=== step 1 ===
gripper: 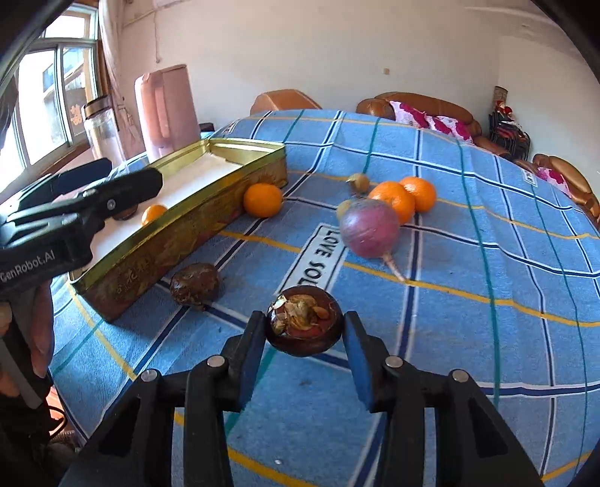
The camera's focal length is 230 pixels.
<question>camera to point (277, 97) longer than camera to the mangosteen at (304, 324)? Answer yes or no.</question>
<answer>yes</answer>
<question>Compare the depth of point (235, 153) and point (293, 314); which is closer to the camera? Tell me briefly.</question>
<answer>I'd say point (293, 314).</answer>
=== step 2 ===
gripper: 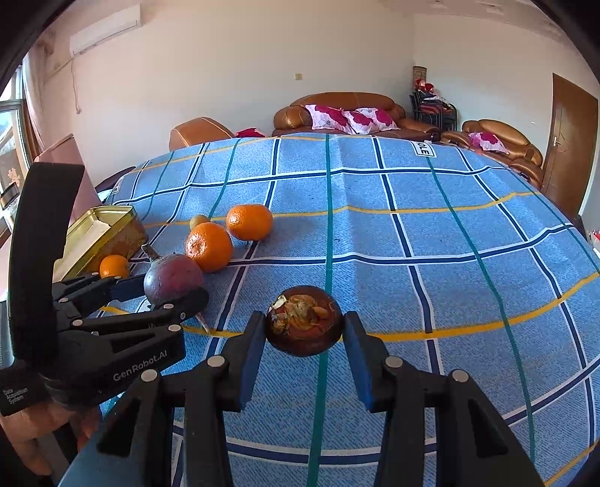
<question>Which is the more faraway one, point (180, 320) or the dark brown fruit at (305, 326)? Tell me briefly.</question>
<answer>That would be point (180, 320).</answer>
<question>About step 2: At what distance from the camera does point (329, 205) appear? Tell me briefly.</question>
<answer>Estimated at 266 millimetres.</answer>
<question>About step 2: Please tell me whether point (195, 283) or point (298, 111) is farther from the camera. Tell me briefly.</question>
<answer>Point (298, 111) is farther.</answer>
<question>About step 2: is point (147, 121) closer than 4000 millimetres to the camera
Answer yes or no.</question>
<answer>yes</answer>
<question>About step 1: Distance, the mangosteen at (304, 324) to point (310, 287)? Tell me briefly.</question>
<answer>It comes to 23 millimetres.</answer>
